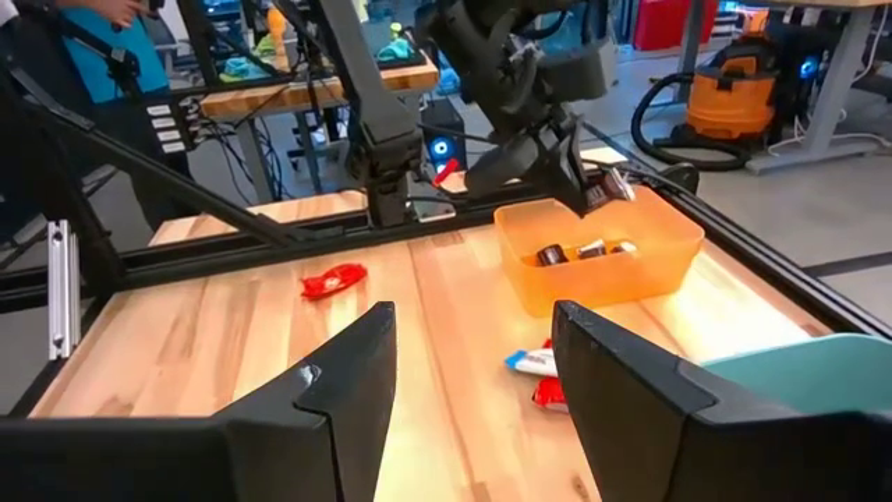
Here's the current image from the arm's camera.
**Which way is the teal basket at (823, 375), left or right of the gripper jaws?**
Right

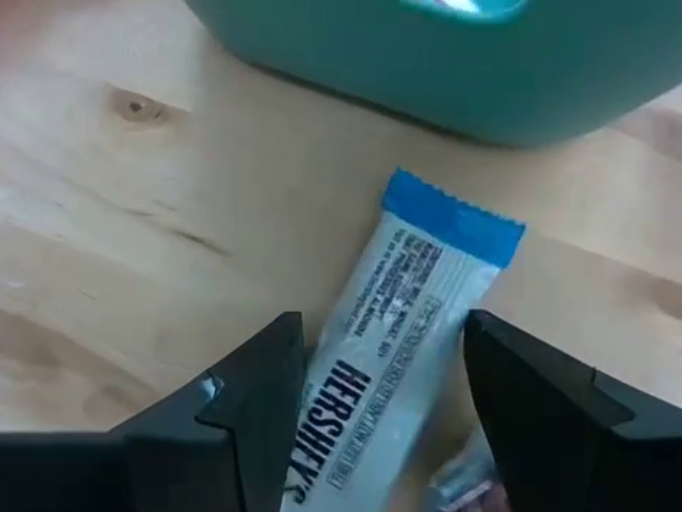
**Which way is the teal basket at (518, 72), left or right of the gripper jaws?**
Right

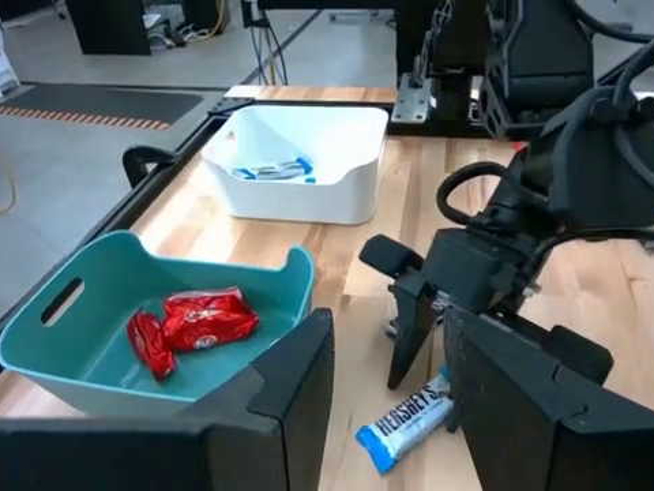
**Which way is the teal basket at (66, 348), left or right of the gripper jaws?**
Left

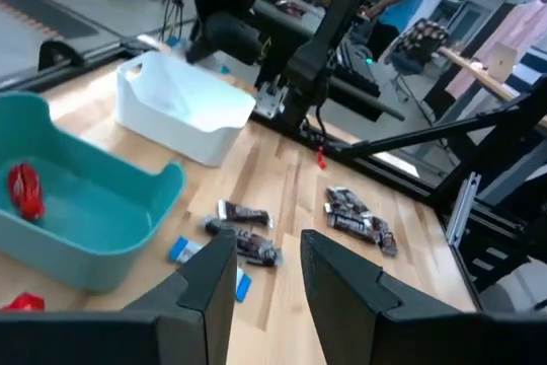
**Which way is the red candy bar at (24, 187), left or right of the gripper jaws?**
Left

